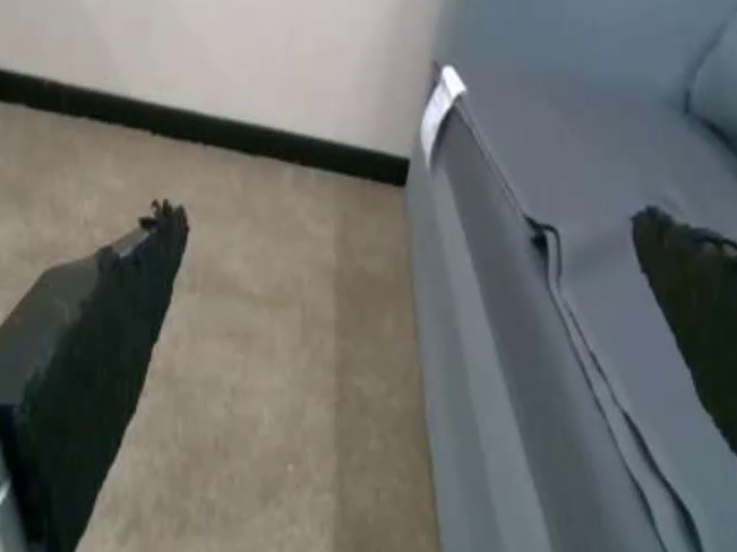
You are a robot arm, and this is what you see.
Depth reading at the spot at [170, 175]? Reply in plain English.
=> Depth: 1.007 meters.
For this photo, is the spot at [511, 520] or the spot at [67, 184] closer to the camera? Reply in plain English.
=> the spot at [511, 520]
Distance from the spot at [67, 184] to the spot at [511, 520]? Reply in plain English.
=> Straight line: 0.831 meters.
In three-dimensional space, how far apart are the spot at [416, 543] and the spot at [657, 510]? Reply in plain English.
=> That's roughly 0.383 meters.
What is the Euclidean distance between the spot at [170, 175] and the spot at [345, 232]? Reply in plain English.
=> About 0.330 meters, straight-line.
